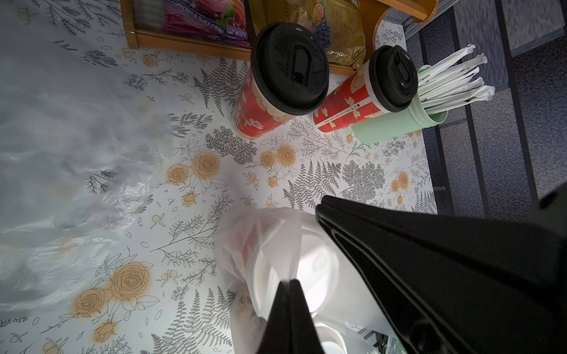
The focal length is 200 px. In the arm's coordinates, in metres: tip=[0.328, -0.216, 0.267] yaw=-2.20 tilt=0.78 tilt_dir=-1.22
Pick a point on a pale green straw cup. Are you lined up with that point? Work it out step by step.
Pale green straw cup: at (396, 126)
Where the gripper would land, going straight down: (209, 235)
Error right in the picture ≈ 0.323 m
Error up in the picture ≈ 0.187 m
Picture right, in the arm's axes = (cos(yaw), sin(yaw)) = (cos(-2.20), sin(-2.20)) = (-0.589, -0.808)
Picture up, in the arm's axes = (-sin(yaw), cos(yaw)) = (0.808, -0.589)
Move = error right × picture right + error up × picture up = 0.323 × (-0.589, -0.808) + 0.187 × (0.808, -0.589) = (-0.039, -0.371) m
Goal = tip + move = (0.328, -0.216) + (-0.039, -0.371) = (0.289, -0.587) m
Distance to move = √((-0.039)² + (-0.371)²) = 0.373 m
Lined up (within 0.02 m)? 0.373 ≥ 0.02, so no
